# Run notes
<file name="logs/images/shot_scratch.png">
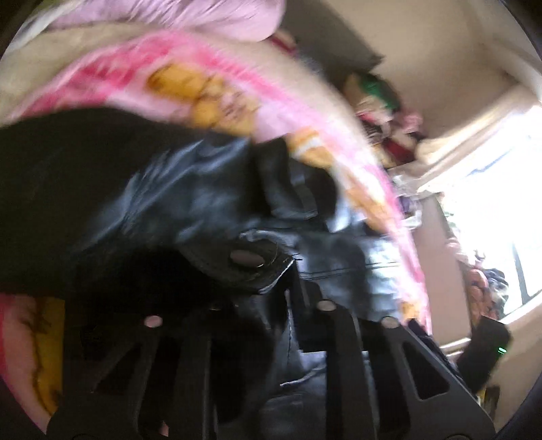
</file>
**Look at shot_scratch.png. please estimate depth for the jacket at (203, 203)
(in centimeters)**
17.2 centimeters

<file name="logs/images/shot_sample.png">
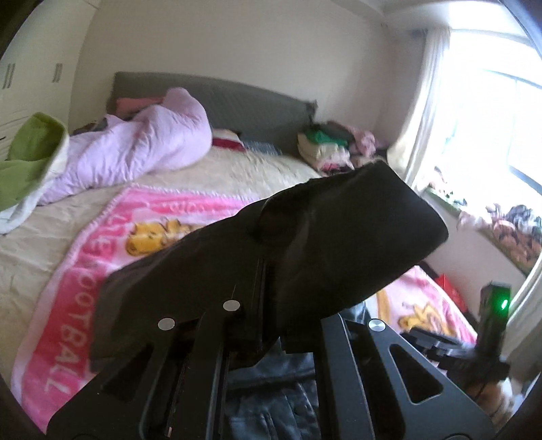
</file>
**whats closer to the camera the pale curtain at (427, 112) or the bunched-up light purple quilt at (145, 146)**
the bunched-up light purple quilt

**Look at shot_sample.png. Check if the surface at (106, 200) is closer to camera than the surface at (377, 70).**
yes

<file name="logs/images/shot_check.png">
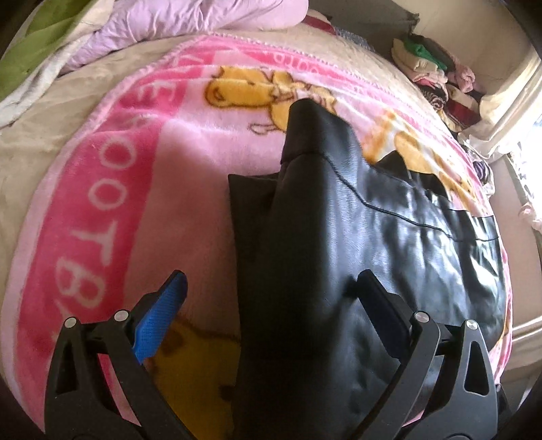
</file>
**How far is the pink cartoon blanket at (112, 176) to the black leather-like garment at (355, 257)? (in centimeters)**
18.9 centimeters

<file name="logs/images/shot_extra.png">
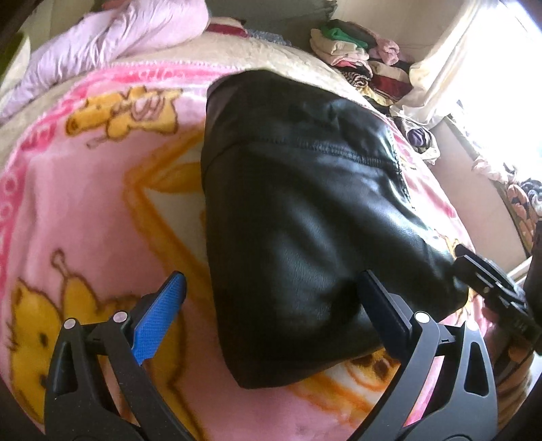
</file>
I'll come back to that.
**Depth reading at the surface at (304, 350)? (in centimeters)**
9.3 centimeters

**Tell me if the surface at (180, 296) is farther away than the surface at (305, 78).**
no

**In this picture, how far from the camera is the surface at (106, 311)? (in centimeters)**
11.1 centimeters

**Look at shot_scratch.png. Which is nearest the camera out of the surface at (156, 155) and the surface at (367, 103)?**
the surface at (156, 155)

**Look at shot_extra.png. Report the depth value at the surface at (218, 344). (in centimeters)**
13.0 centimeters

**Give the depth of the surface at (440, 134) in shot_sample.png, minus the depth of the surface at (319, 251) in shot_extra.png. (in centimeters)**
131.0 centimeters

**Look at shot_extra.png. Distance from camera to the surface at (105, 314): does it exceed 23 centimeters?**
no

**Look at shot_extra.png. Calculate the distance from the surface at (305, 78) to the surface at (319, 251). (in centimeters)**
83.1 centimeters

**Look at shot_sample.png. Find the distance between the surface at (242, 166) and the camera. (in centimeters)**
123.3 centimeters

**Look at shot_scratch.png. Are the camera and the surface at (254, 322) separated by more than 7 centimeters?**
yes

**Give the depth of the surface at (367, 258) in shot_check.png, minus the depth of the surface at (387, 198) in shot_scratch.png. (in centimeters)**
-57.4 centimeters

